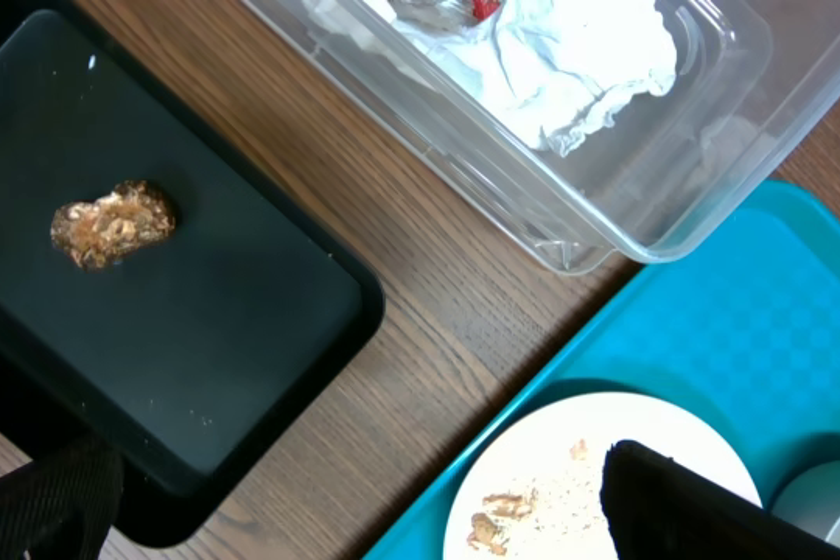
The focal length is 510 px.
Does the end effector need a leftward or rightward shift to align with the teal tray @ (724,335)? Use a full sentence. To grasp the teal tray @ (724,335), the jaws have to slide right.
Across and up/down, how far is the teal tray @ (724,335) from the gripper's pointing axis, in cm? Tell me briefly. It's 22.3 centimeters right and 9.4 centimeters down.
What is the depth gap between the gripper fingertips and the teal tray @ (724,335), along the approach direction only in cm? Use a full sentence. The along-axis distance from the fingertips to the teal tray @ (724,335) works out to 19.4 centimeters.
